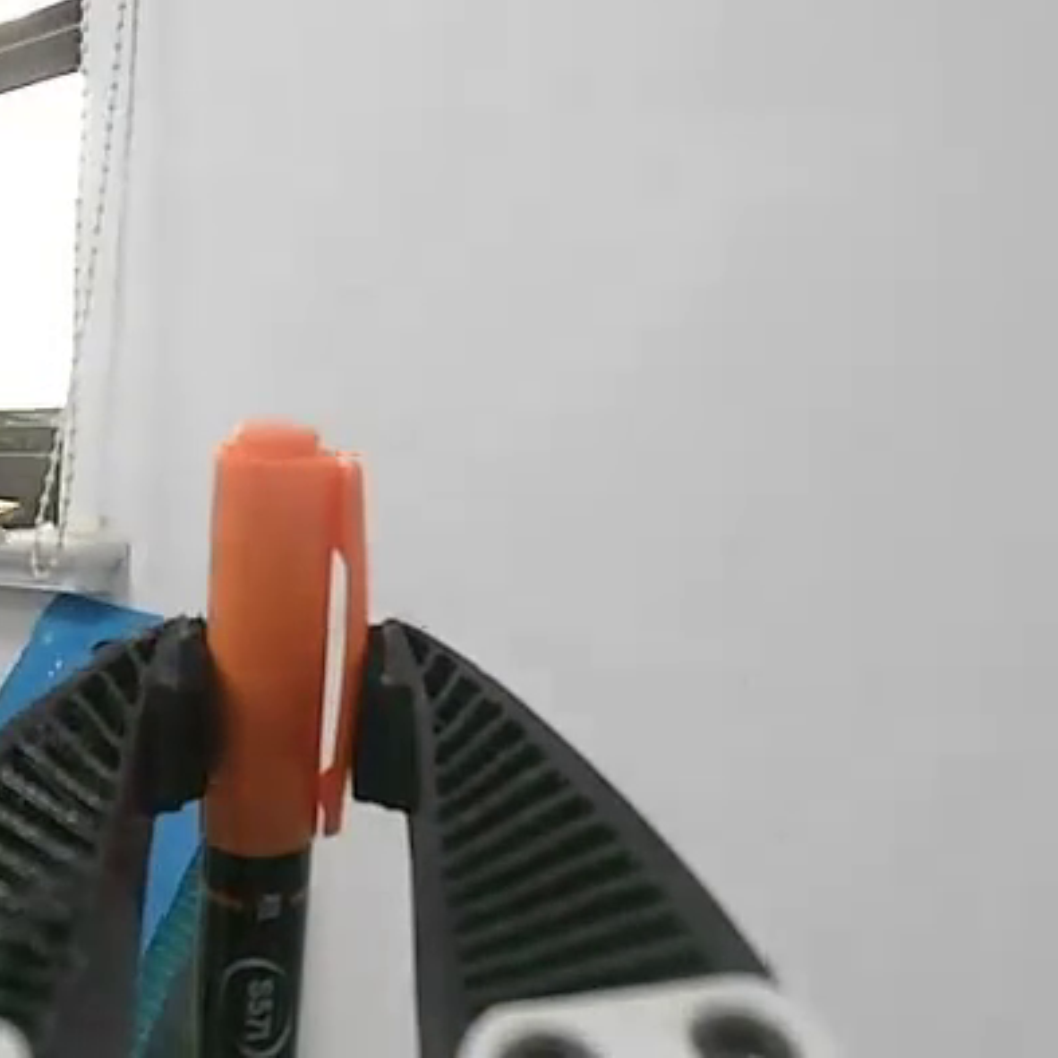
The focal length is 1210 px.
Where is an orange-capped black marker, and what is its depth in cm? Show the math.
Pixel: (291, 500)
Edge pixels: (218, 740), (349, 743)
Size in the image = √((349 − 218)² + (743 − 740)²) = 131 px
Real size ≈ 1.3 cm
Distance from the camera = focal length × real size / size in the image = 1210 × 1.3 / 131 = 12.0 cm
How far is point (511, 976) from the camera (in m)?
0.080
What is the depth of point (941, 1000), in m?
0.434
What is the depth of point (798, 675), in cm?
47.3
